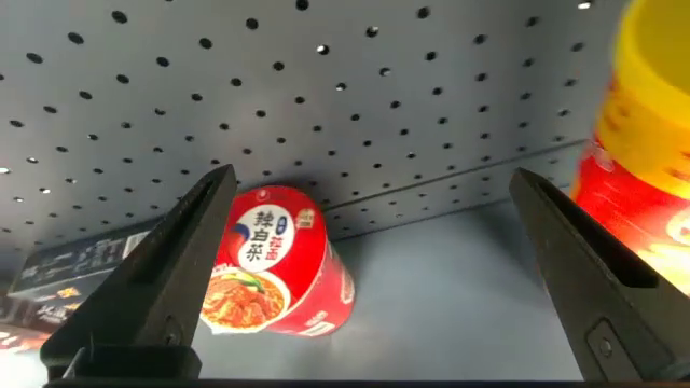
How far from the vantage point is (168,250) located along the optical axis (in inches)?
3.51

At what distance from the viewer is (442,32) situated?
6.80 inches

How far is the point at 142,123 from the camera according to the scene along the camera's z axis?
0.20m

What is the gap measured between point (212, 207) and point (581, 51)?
202mm

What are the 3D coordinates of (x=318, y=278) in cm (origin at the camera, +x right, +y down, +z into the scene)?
(-1.6, 4.7, 20.9)

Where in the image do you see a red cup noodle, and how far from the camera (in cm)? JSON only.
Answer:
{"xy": [274, 274], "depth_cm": 21.5}

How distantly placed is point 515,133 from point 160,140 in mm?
228

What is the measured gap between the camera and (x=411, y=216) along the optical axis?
12.15 inches

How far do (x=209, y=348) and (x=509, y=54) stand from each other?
0.33 metres

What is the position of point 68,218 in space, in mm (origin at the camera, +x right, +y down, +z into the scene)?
(-220, 15, 276)

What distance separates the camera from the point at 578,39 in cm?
18.1

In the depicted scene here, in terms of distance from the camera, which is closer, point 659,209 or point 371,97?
point 659,209

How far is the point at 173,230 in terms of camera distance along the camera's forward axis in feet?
0.30

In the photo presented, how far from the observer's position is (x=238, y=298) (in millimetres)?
214

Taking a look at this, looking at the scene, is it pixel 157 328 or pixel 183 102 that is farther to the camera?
pixel 183 102

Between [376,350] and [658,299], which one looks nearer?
[658,299]

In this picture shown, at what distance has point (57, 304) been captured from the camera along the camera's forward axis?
31.4 centimetres

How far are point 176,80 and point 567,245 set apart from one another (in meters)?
0.19
